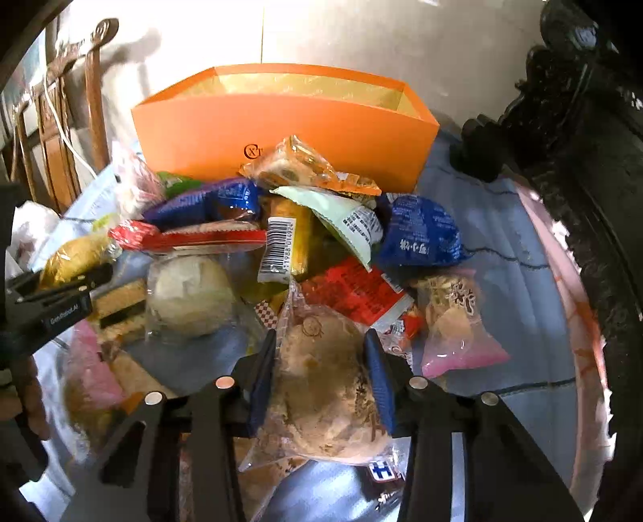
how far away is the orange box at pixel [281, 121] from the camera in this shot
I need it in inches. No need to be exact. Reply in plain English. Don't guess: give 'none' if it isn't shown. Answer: Depth: 8 in.
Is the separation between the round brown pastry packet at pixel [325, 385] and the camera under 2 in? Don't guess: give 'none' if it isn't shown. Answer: no
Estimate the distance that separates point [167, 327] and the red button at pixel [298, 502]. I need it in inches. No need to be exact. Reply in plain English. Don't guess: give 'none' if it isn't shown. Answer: none
